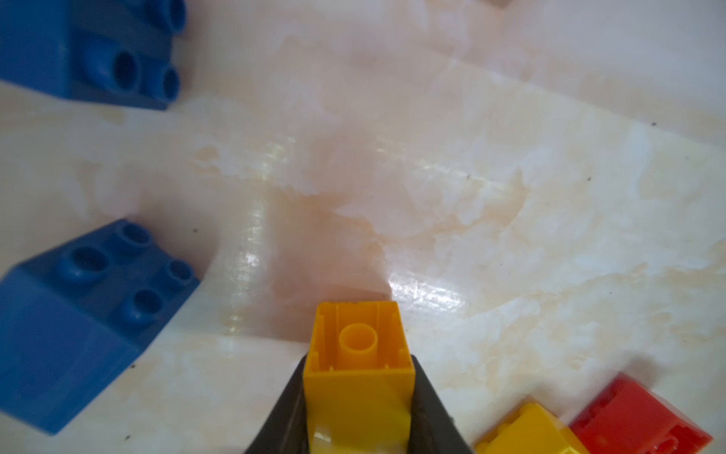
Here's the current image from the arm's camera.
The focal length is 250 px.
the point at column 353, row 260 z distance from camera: 10 centimetres
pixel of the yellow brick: column 359, row 338
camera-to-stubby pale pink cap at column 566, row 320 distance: not in the image
